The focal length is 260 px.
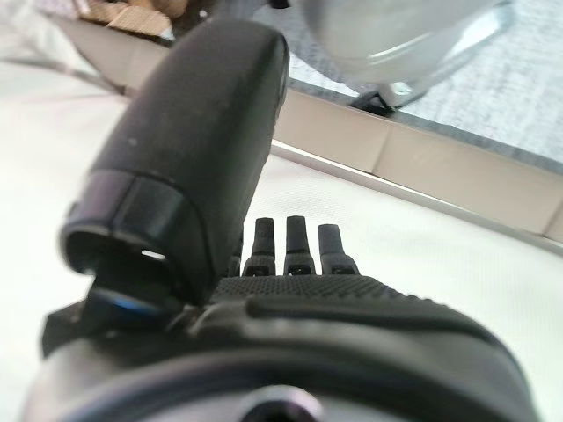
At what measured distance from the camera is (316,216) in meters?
0.291

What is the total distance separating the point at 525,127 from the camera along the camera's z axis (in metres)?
0.472

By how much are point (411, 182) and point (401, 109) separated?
236 mm

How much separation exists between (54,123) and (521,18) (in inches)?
29.83

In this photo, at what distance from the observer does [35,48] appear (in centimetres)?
47.3

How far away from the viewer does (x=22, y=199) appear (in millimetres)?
351

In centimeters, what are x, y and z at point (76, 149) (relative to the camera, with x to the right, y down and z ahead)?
(-24.3, -8.0, 35.4)

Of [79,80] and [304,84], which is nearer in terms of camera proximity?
[79,80]

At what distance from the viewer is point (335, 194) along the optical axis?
31.2 cm

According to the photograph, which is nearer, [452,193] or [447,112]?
[452,193]

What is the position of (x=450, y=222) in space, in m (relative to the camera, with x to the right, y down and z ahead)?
(0.207, 0.014, 0.288)

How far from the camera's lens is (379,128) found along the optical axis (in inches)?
14.39

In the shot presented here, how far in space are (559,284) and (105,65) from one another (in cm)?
70.8

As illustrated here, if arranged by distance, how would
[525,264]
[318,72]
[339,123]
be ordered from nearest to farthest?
[525,264], [339,123], [318,72]

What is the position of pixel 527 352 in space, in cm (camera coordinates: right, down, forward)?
(22.7, 12.2, 22.0)

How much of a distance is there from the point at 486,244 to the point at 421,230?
2.53 inches

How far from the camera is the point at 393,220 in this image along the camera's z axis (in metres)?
0.289

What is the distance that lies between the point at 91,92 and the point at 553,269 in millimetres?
629

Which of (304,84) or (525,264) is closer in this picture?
(525,264)

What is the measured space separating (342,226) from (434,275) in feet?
0.309

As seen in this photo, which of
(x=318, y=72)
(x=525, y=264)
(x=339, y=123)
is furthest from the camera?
(x=318, y=72)

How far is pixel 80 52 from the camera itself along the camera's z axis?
50.4cm

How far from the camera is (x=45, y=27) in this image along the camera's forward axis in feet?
1.653
